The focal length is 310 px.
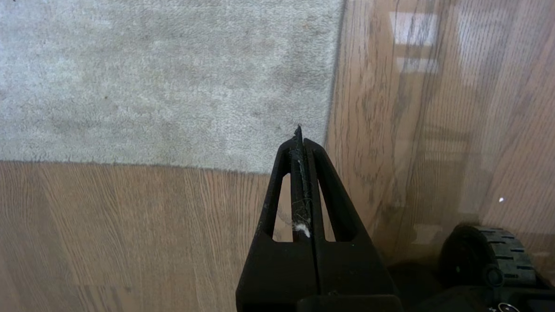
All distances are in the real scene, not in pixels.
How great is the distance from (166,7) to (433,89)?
392mm

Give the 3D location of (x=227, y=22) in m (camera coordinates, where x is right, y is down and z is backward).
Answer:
(-0.067, -0.179, -0.411)

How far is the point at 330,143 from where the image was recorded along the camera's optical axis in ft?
1.593

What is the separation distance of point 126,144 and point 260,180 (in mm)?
223

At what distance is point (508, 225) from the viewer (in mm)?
533

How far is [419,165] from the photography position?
19.51 inches

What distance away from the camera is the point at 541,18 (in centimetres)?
41.0

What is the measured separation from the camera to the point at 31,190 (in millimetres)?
537

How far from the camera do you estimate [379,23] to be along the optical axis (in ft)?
1.370

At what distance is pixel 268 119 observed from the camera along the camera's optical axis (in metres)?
0.448

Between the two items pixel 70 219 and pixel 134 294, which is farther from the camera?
pixel 134 294

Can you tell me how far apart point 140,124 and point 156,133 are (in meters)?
0.028

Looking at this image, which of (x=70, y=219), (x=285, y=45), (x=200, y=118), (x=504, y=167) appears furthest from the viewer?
(x=70, y=219)

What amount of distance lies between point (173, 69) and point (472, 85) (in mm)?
433

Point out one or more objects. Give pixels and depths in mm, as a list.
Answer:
- wheel (490, 260): 437 mm

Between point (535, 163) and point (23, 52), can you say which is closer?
point (23, 52)

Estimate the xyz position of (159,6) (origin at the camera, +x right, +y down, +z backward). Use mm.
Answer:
(-157, -199, -408)

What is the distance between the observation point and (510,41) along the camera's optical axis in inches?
16.58
